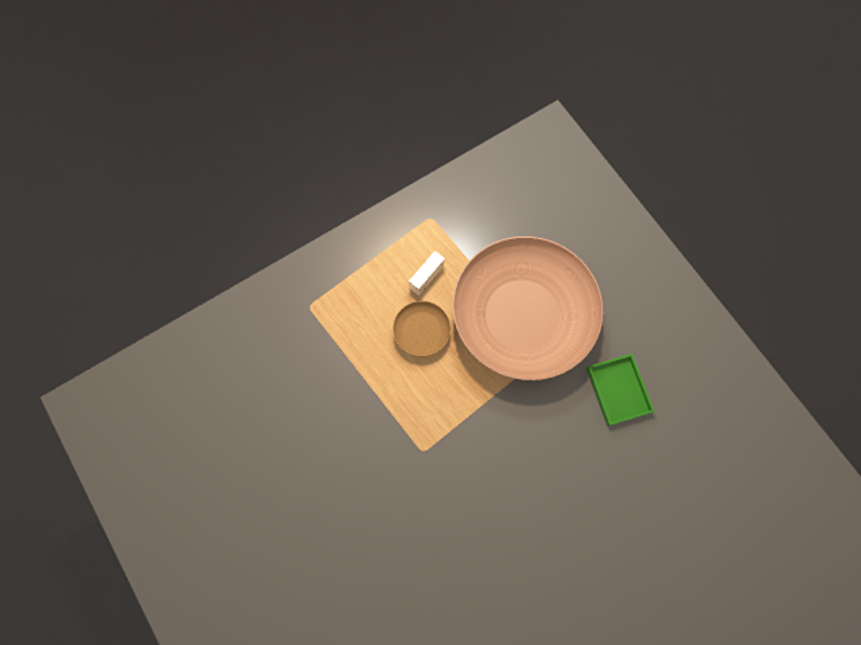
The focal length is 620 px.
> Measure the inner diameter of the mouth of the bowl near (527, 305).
9in
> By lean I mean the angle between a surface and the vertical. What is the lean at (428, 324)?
90°
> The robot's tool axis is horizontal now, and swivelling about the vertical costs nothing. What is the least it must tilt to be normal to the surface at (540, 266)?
58°
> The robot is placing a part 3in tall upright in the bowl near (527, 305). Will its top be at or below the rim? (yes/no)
no
